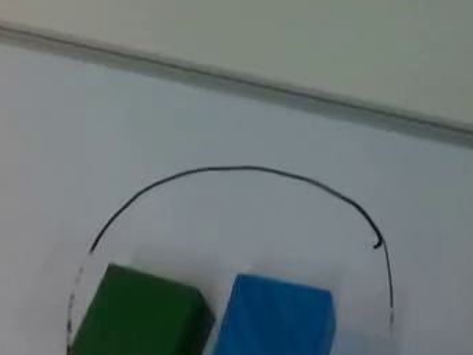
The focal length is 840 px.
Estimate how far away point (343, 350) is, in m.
0.456
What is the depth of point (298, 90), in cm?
55.6
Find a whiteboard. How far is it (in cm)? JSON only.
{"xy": [4, 139], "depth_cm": 54.9}
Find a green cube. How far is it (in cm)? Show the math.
Location: (146, 325)
Opposite edges: (86, 313), (203, 347)
Apparent size = √((203 - 86)² + (347 - 313)²) = 122 px
Real size ≈ 6.4 cm
Distance = focal length · real size / apparent size = 840 · 6.4 / 122 = 44.1 cm
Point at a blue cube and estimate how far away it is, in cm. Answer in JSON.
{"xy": [278, 325], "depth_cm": 41.0}
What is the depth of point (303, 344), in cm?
40.4
